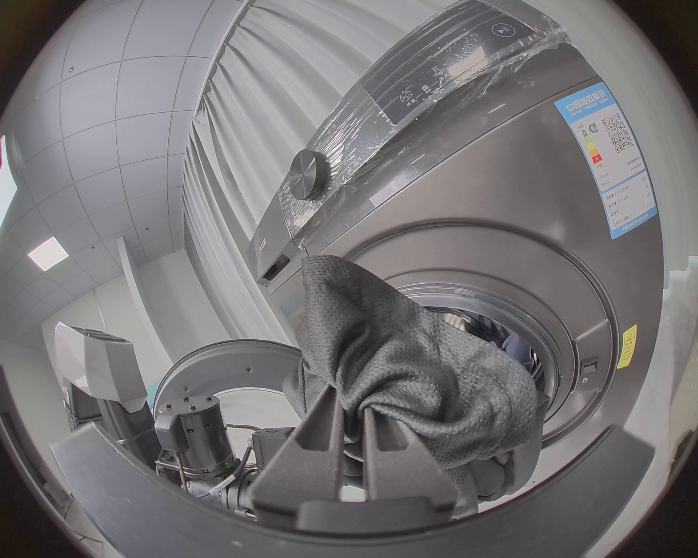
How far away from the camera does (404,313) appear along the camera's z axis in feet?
0.26

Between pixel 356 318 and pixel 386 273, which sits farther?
pixel 386 273

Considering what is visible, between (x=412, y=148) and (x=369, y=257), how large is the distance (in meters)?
0.12

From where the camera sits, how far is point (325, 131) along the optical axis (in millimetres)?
176

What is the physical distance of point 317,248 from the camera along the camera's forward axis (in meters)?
0.25

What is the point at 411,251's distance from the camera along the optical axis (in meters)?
0.18

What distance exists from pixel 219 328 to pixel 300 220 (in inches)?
151.46

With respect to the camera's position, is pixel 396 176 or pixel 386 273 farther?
pixel 386 273

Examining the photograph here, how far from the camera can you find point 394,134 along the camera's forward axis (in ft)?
0.42

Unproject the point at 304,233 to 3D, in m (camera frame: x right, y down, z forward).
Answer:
(-0.061, -0.061, 0.246)

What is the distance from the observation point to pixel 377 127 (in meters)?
0.14

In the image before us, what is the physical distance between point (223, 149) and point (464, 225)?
5.970 feet

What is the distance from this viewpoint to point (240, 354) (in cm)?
28.8

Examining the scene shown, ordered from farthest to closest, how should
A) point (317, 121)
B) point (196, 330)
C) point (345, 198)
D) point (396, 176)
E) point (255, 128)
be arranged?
point (196, 330) → point (255, 128) → point (317, 121) → point (345, 198) → point (396, 176)

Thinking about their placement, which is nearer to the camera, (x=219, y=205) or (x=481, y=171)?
(x=481, y=171)

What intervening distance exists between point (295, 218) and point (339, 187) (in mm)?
89

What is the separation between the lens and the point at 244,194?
1201 millimetres

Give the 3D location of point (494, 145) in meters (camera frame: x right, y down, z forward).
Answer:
(0.106, -0.097, 0.098)

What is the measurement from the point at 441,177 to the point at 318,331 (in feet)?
0.48

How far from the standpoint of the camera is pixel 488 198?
0.391 ft

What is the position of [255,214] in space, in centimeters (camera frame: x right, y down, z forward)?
(-64.8, -44.7, 118.7)

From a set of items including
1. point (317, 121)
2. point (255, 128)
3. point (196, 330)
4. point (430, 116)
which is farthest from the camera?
point (196, 330)

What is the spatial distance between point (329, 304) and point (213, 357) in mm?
330
